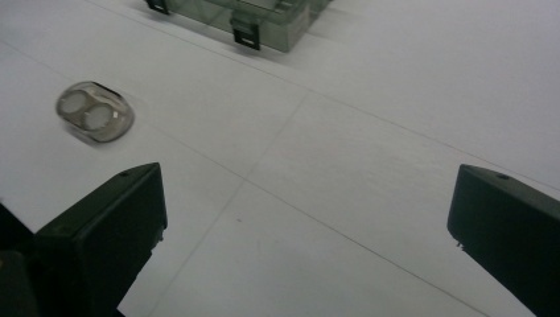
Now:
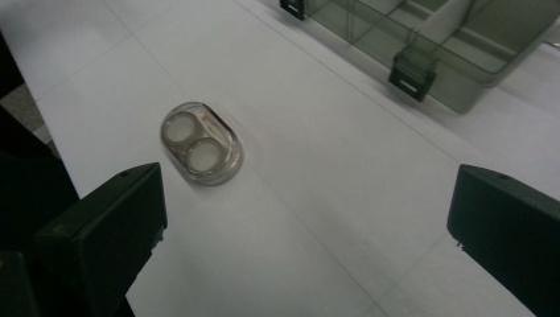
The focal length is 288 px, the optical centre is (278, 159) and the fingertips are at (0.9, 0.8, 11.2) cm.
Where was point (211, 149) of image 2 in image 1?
[104, 110]
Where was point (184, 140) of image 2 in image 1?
[78, 110]
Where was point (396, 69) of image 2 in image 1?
[235, 30]
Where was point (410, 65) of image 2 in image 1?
[240, 23]
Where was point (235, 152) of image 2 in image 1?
[125, 111]
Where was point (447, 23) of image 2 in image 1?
out of view
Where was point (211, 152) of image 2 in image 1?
[104, 113]
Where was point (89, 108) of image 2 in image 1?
out of view
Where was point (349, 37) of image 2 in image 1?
[204, 20]
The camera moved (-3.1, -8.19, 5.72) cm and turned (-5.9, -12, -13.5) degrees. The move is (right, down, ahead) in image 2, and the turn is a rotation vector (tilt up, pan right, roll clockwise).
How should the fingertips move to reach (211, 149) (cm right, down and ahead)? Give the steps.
In image 1: (104, 110)
Lens distortion: small
With the camera's turn undone = (104, 110) rotated by (5.9, 12, 13.5) degrees = (192, 55)
Disparity in y = 55 − 149 = -94 px
Pixels from centre = 55 − 159 = -104 px
Depth = (focal length × move down − pixels from centre × move ahead) / disparity = (288 × (-8.19) − (-104) × 5.72) / (-94) = (-2358.72 − (-594.88)) / (-94) = -1763.84 / (-94) = 18.8 cm
Right of the camera = (x − centre x) × depth / focal length = (211 − 278) × 18.8 / 288 = -4.4 cm
Down from the camera = (y − centre y) × depth / focal length = (149 − 159) × 18.8 / 288 = -0.7 cm
From the fingertips = (right, down, depth) − fingertips = (-4.4, -0.7, 18.8) − (0.9, 0.8, 11.2) = (-5.3, -1.5, 7.6) cm
Between the fingers? no
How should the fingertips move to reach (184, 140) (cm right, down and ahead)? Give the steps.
In image 1: (78, 110)
Lens distortion: small
With the camera's turn undone = (78, 110) rotated by (5.9, 12, 13.5) degrees = (171, 50)
Disparity in y = 50 − 140 = -90 px
Pixels from centre = 50 − 159 = -109 px
Depth = (focal length × move down − pixels from centre × move ahead) / disparity = (288 × (-8.19) − (-109) × 5.72) / (-90) = (-2358.72 − (-623.48)) / (-90) = -1735.24 / (-90) = 19.3 cm
Right of the camera = (x − centre x) × depth / focal length = (184 − 278) × 19.3 / 288 = -6.3 cm
Down from the camera = (y − centre y) × depth / focal length = (140 − 159) × 19.3 / 288 = -1.3 cm
From the fingertips = (right, down, depth) − fingertips = (-6.3, -1.3, 19.3) − (0.9, 0.8, 11.2) = (-7.2, -2.1, 8.1) cm
Between the fingers? no
